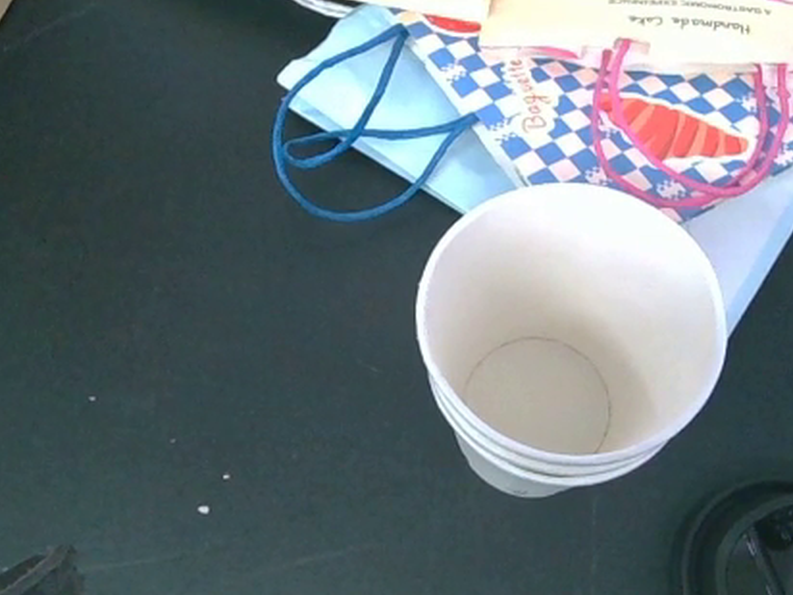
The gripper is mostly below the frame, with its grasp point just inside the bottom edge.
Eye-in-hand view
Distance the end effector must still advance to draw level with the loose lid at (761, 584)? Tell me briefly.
6 inches ahead.
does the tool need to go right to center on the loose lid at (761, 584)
yes
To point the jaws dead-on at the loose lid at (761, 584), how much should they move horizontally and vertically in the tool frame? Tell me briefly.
Shift 5 inches to the right and 6 inches down.
